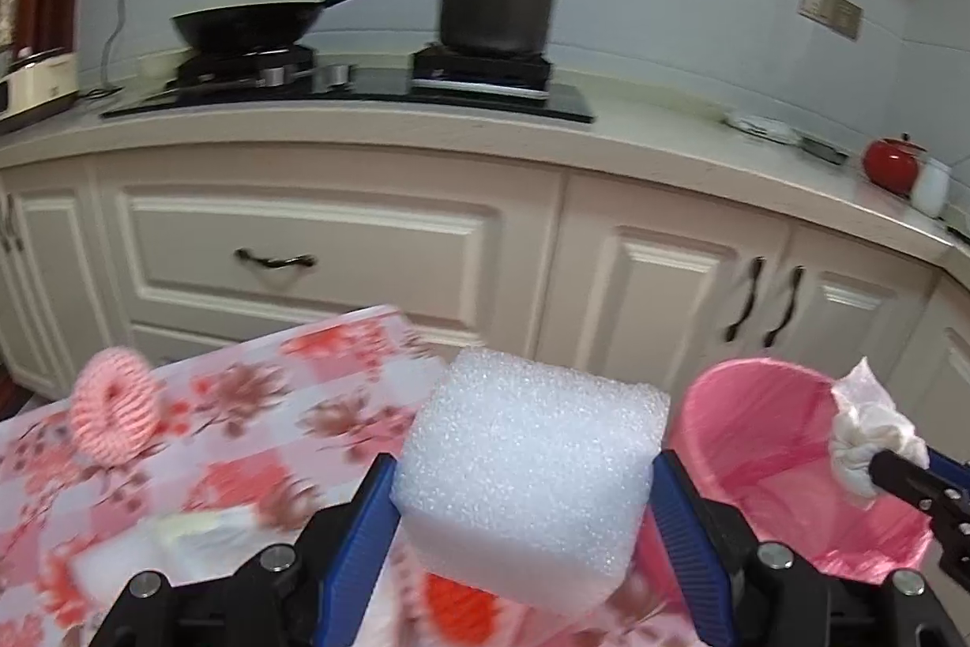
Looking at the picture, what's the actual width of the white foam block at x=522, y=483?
6.2 centimetres

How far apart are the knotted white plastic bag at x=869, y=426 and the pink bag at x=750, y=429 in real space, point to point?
26.1 centimetres

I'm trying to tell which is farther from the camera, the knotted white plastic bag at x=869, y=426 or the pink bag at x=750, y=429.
the pink bag

